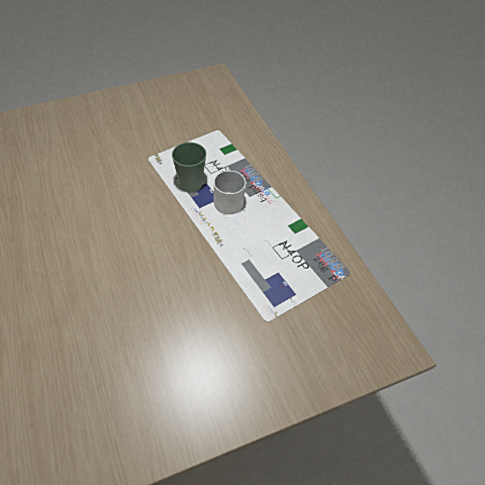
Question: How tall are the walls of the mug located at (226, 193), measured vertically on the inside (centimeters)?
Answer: about 8 centimetres

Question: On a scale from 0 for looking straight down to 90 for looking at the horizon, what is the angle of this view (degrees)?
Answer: about 35 degrees

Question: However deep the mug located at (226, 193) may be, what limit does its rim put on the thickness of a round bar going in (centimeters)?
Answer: about 8 centimetres

